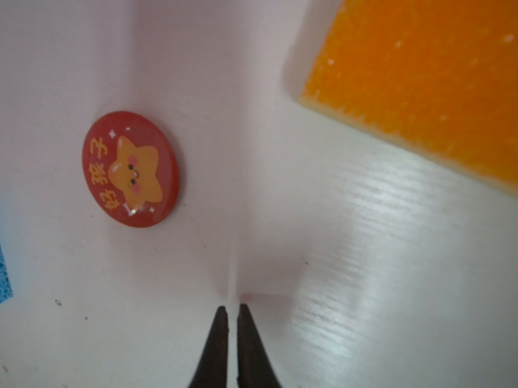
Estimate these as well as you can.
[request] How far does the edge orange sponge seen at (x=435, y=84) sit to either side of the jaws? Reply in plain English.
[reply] The side offset from the fingertips to the edge orange sponge seen at (x=435, y=84) works out to 4.9cm to the right.
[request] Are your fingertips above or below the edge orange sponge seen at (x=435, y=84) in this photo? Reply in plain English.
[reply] The fingertips appear below the edge orange sponge seen at (x=435, y=84) in the photo.
